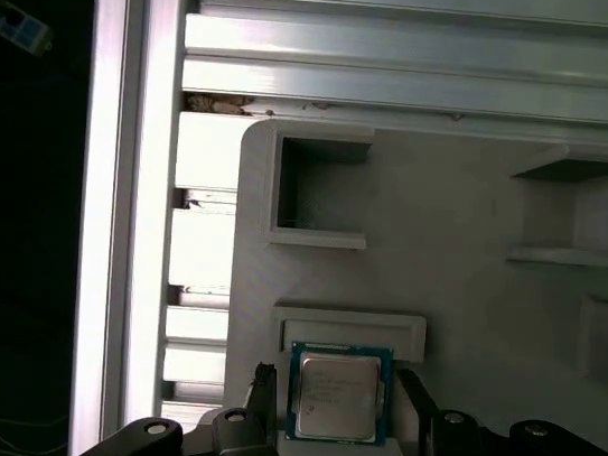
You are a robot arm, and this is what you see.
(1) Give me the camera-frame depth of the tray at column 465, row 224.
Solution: ~0.174 m.
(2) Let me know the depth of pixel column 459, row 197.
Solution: ~0.174 m.
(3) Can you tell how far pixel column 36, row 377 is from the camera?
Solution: ~1.021 m.
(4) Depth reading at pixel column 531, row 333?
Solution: ~0.173 m.
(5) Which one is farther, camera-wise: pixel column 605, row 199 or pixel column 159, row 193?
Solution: Pixel column 159, row 193.
